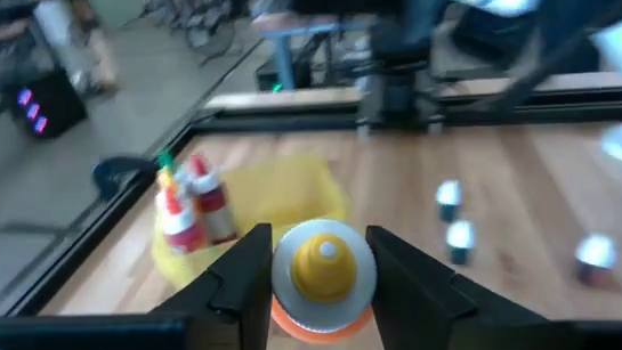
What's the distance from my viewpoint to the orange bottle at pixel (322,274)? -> 88 millimeters
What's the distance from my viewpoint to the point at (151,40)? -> 4911 millimeters
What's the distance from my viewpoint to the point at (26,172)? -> 2714 millimeters
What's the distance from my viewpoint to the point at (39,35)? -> 3438 millimeters
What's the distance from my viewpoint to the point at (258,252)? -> 83 millimeters
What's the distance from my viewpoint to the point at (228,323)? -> 54 millimeters
